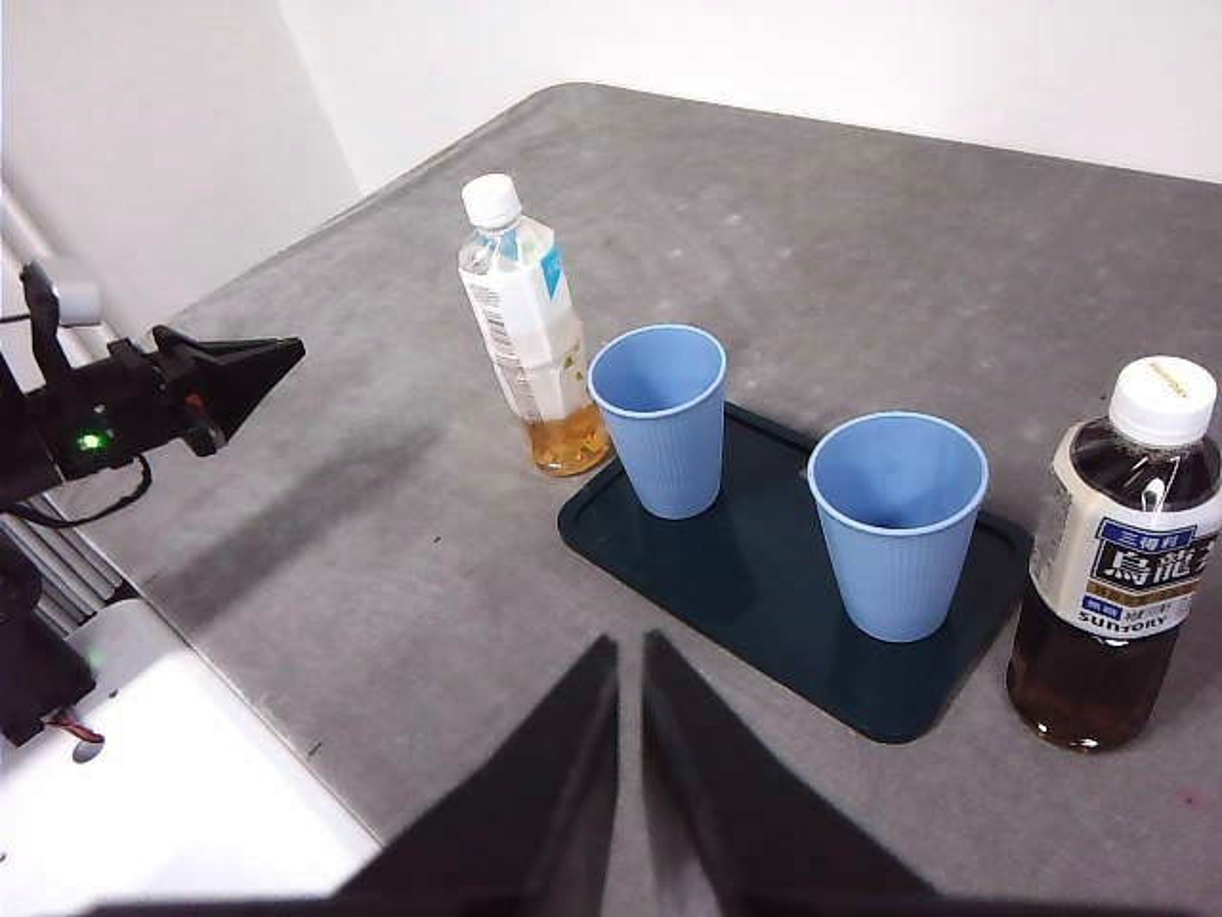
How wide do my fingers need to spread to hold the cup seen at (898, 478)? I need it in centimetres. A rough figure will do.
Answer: About 7 centimetres, judging by the image.
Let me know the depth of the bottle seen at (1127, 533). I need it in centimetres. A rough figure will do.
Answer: 31 centimetres or so.
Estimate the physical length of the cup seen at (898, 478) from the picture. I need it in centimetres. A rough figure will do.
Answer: I'd put the cup seen at (898, 478) at 12 centimetres.
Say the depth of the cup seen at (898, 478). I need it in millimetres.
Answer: 465 millimetres or so.
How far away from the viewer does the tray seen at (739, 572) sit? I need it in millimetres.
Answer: I'd say 521 millimetres.
